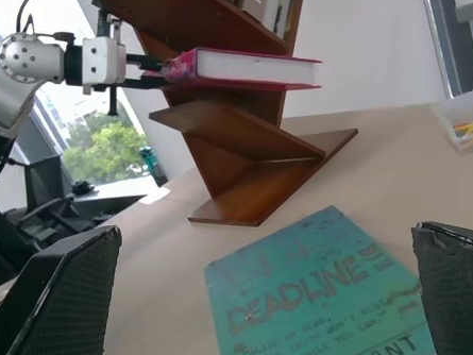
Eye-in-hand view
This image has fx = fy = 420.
Q1. For my lab report, what is the width of the pink book (millimetres)? Just the number.
A1. 41

Q2. Give me the depth of the pink book. Report lengths in millimetres. Just the number.
A2. 455

Q3. Checking: how far is the wooden bookshelf from my camera right now (millimetres)? Just the number.
A3. 773

